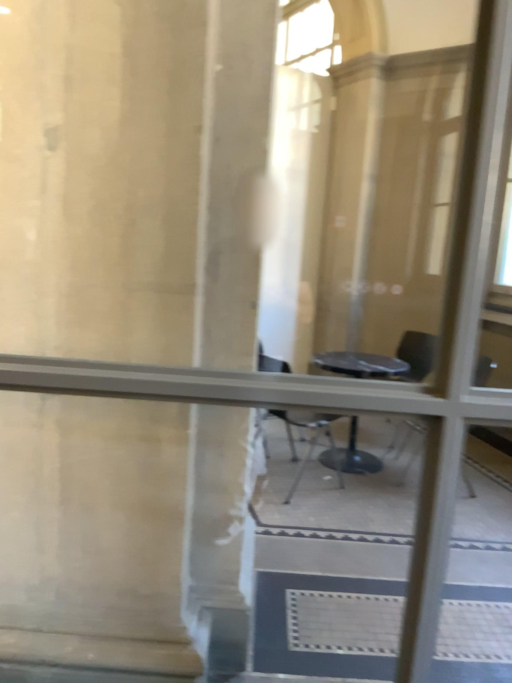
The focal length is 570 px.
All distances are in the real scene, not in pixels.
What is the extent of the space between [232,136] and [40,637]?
5.52 ft

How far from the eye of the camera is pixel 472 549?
9.53ft

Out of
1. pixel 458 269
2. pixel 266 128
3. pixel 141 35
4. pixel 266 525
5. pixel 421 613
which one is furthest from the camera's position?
pixel 266 525

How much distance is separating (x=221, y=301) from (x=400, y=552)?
1734mm

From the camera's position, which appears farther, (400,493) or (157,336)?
(400,493)

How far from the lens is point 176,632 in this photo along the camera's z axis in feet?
5.94

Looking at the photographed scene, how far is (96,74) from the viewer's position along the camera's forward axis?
5.15 ft

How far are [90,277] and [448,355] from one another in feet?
3.31

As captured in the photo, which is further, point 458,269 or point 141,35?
point 141,35

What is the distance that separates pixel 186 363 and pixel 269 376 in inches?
17.7

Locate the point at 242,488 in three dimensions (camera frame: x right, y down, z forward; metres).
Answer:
(-0.05, 0.50, 1.95)

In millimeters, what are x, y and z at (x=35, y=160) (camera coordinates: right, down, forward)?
(-625, -504, 1614)

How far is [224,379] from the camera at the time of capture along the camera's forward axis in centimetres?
129

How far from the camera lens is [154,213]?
5.38 feet

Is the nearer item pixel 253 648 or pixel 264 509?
pixel 253 648

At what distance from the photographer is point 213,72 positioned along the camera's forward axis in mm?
1645

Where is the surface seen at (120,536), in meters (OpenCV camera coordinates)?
(-0.43, 0.62, 1.80)

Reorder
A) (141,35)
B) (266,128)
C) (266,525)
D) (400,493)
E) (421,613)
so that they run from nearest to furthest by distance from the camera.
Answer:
(421,613)
(141,35)
(266,128)
(266,525)
(400,493)

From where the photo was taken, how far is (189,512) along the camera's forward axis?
77.2 inches

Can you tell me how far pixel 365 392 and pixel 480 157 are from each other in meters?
0.55

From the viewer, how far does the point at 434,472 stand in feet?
4.24

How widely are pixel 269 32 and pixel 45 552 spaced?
1.74 metres

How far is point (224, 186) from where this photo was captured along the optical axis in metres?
1.80
